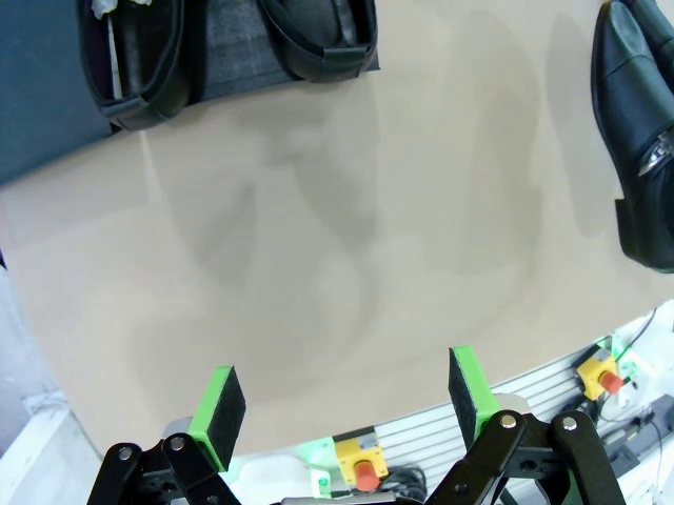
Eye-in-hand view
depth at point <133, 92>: 21.3cm
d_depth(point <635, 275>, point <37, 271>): 10.6cm
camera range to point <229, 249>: 36.9cm
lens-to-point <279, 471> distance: 56.9cm
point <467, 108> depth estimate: 36.2cm
